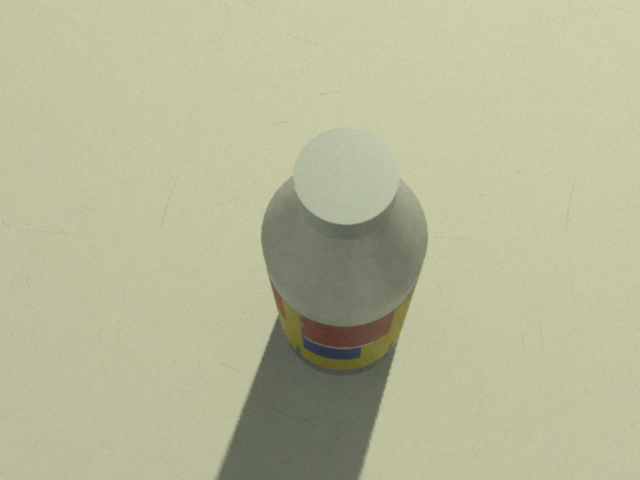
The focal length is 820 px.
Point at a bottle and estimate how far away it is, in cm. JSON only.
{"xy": [344, 251], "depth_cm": 24.7}
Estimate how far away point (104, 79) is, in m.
0.427
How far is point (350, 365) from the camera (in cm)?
35.0
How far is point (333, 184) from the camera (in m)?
0.230
